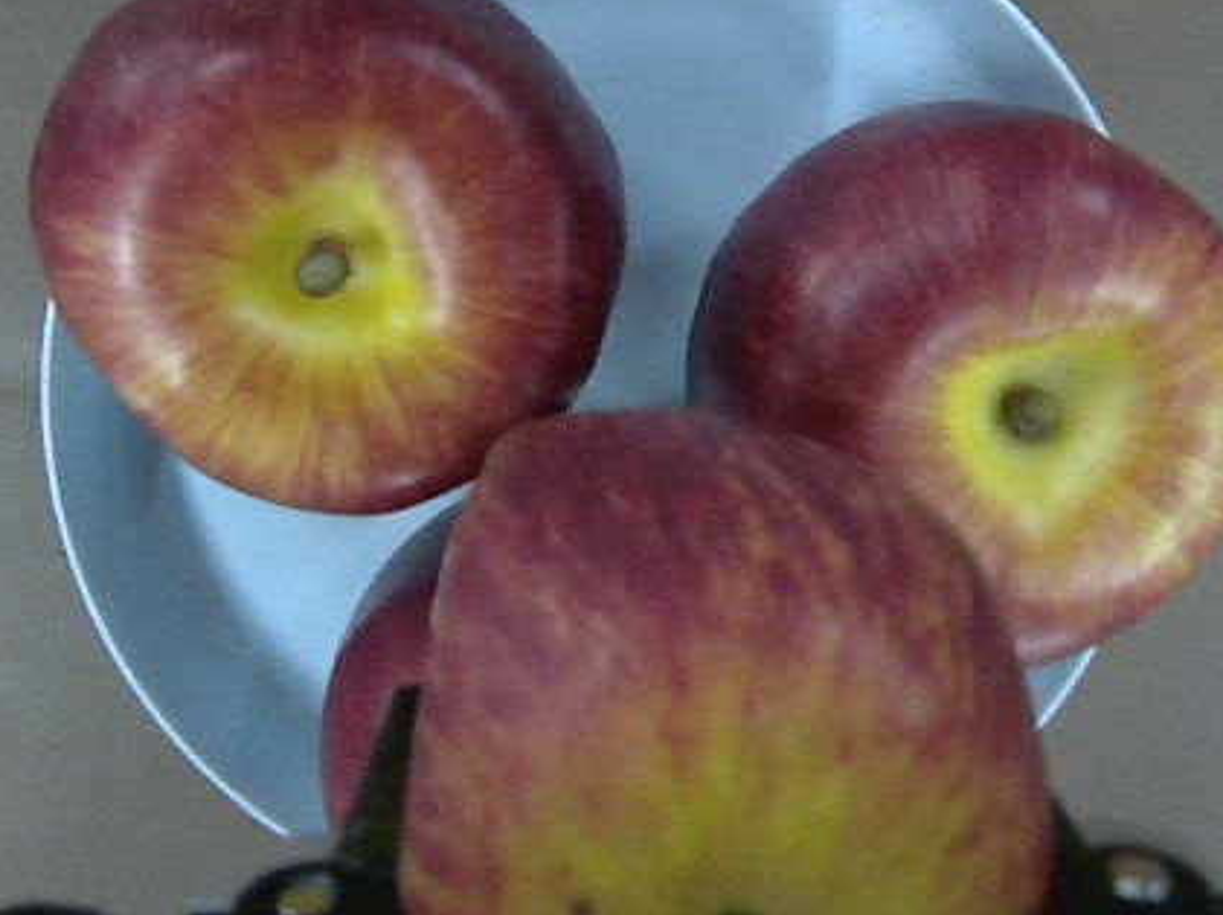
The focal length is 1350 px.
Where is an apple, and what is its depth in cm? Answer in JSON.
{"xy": [329, 193], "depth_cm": 15.9}
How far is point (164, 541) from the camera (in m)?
0.230
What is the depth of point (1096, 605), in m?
0.172
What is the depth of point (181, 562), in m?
0.232
